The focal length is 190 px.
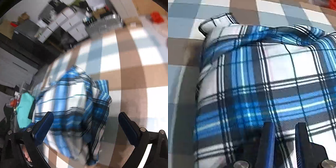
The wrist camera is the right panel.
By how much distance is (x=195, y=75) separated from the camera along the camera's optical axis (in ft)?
0.80

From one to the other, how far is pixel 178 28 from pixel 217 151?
0.796 feet

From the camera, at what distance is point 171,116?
20.2cm

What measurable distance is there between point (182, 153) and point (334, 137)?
142 millimetres

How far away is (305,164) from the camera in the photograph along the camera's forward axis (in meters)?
0.08

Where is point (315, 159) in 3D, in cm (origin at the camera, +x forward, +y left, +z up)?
(8.4, -2.9, -3.6)

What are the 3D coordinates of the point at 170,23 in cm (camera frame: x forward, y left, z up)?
(31.0, 14.7, 10.3)

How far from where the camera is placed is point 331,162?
0.08 metres

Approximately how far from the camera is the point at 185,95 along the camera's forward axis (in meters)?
0.22

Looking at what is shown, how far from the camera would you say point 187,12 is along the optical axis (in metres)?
0.34

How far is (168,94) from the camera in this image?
220mm

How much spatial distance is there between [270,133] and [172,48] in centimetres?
22.6

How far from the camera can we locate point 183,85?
231 mm

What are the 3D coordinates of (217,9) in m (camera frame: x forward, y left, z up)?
(0.368, 0.073, 0.148)

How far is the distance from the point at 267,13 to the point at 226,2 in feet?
0.30

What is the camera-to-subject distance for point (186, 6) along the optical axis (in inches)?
13.98
